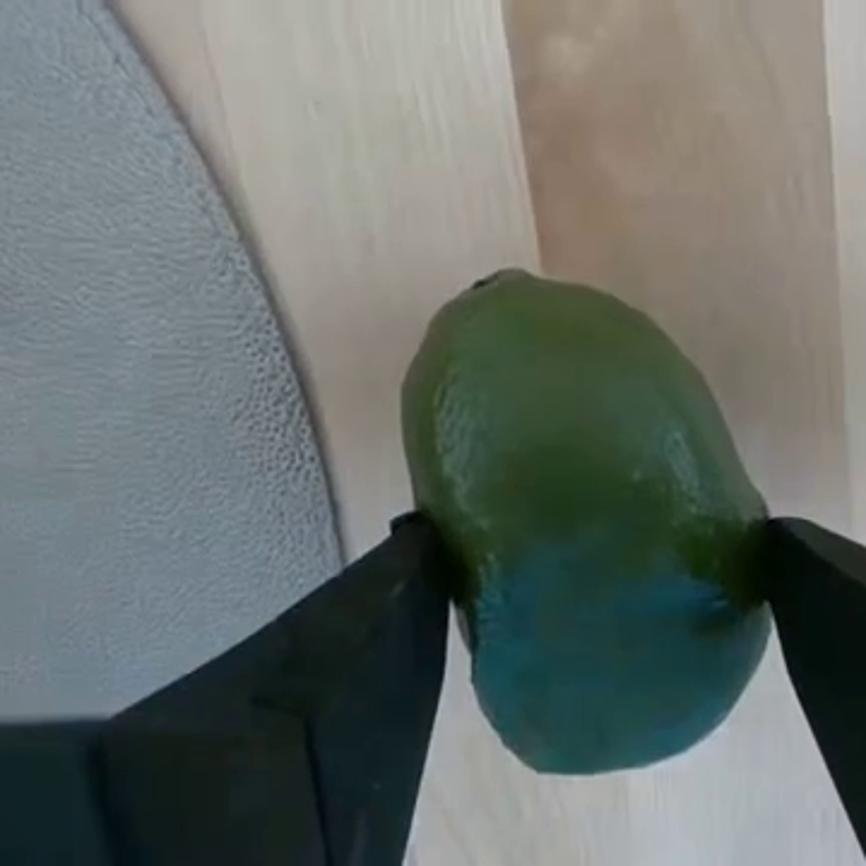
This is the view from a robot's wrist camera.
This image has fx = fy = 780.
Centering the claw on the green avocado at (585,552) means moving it 0.4 cm to the left and 0.8 cm up.
